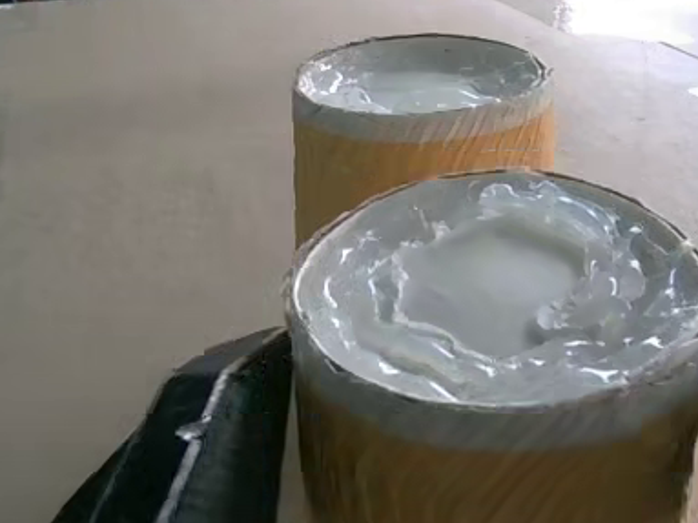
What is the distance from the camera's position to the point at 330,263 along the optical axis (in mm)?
98

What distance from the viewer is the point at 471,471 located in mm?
72

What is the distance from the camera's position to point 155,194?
300mm

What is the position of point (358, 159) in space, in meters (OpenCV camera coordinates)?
(0.002, -0.021, 0.147)

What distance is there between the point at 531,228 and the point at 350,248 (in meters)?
0.026

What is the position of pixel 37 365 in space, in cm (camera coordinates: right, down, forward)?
(-8.8, 3.0, 21.3)

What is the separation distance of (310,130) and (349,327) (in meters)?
0.077

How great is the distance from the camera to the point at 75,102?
1.330 ft

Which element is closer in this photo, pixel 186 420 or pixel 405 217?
pixel 186 420

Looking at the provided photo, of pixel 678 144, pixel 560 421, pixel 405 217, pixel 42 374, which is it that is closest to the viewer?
pixel 560 421

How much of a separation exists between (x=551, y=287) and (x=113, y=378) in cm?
14.9

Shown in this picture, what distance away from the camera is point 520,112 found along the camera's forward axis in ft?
0.471

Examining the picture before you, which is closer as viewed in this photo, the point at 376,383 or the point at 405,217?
the point at 376,383

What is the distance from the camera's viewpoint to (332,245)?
0.101 m

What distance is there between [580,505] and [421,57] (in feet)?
0.384

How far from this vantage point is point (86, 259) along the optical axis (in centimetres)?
26.1

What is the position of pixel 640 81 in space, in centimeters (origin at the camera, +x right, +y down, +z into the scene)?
(15.4, -9.6, 36.5)

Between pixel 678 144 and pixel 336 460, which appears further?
pixel 678 144

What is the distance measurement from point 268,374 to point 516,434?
1.33 inches

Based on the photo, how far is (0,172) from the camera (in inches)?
13.17

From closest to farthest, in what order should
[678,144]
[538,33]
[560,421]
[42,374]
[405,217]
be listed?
[560,421] → [405,217] → [42,374] → [678,144] → [538,33]

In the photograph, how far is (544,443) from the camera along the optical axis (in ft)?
0.230

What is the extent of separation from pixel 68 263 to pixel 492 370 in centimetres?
21.6
